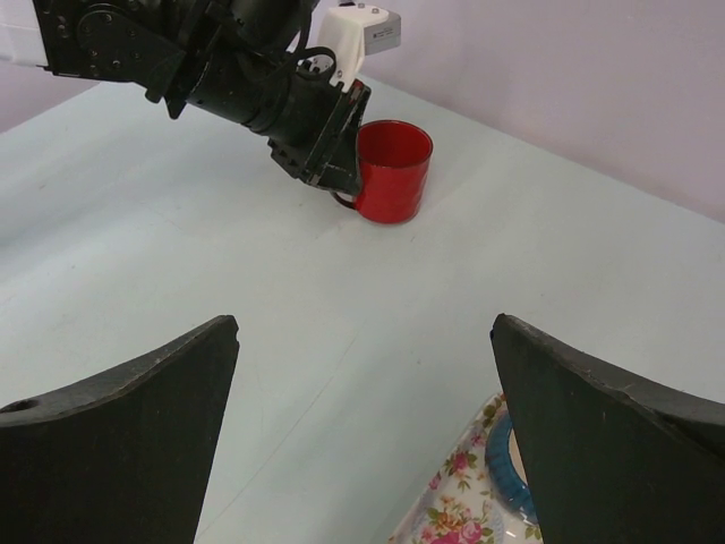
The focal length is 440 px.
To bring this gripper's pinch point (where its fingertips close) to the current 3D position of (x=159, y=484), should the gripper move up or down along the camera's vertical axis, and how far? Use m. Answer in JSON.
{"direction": "down", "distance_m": 0.028}

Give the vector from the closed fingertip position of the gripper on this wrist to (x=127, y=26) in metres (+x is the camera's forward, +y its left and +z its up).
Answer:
(0.106, 0.139, 0.162)

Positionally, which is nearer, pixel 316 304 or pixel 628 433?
pixel 628 433

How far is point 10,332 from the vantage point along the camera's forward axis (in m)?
0.468

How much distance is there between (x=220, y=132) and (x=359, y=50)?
1.234 feet

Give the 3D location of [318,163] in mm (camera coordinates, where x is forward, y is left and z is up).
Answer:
(392, 43, 98)

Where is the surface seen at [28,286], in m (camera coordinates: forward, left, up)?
(0.503, 0.389, -0.013)

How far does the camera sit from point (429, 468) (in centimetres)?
36.7

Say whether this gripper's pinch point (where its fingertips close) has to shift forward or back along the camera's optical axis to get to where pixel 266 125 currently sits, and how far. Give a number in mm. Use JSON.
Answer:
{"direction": "forward", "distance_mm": 199}

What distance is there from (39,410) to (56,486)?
0.015 meters

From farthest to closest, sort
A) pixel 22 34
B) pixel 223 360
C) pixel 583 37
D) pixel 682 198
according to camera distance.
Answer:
pixel 682 198
pixel 583 37
pixel 22 34
pixel 223 360

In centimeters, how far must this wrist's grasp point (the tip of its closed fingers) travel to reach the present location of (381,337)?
29.6

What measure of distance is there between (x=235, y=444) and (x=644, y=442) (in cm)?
37.6

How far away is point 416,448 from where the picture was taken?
377mm

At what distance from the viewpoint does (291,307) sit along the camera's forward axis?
1.532 feet

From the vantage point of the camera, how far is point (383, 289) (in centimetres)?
47.5

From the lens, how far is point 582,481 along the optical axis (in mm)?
88

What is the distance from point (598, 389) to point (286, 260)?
445mm

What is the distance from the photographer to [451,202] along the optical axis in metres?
0.545

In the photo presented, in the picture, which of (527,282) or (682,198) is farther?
(682,198)

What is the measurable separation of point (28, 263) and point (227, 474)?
0.371 meters

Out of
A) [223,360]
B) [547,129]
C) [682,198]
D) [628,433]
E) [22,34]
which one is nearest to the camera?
[628,433]

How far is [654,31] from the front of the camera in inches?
16.89

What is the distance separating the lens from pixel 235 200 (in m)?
0.567

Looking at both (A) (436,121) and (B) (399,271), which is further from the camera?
(A) (436,121)

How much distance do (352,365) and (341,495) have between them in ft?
0.376

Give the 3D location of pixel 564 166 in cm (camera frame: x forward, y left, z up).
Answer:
(57.3, -25.7, 14.2)
